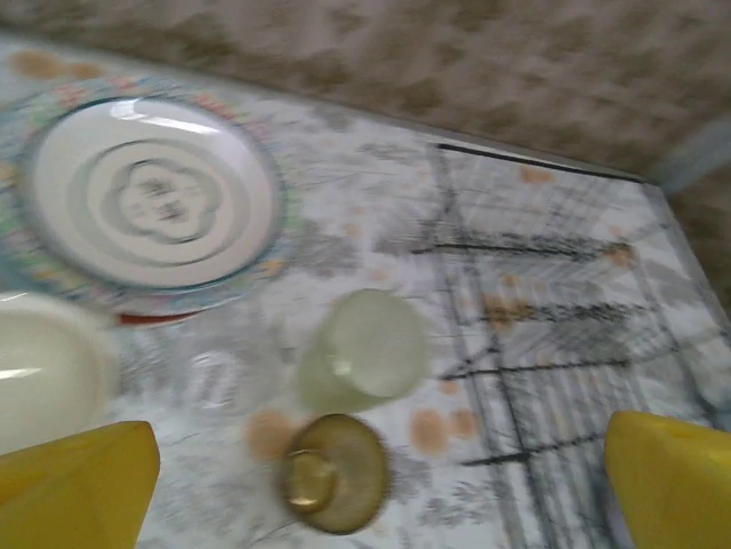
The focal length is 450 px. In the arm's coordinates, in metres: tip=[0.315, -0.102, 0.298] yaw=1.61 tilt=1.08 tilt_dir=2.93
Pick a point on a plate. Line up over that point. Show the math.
Plate: at (150, 206)
Where the gripper would land: (211, 523)
Offset right in the image ≈ -0.097 m
Offset up in the image ≈ 0.234 m
Image right, in the arm's axes = (cos(yaw), sin(yaw)) = (cos(1.61), sin(1.61)) = (-0.039, 0.999)
Image up, in the arm's axes = (-sin(yaw), cos(yaw)) = (-0.999, -0.039)
Move = offset right × image right + offset up × image up = -0.097 × (-0.039, 0.999) + 0.234 × (-0.999, -0.039) = (-0.230, -0.106) m
Target = tip + move = (0.315, -0.102) + (-0.230, -0.106) = (0.085, -0.208) m
Length of the move = √((-0.230)² + (-0.106)²) = 0.253 m
Lined up to begin with (within 0.02 m)? 0.253 ≥ 0.02, so no
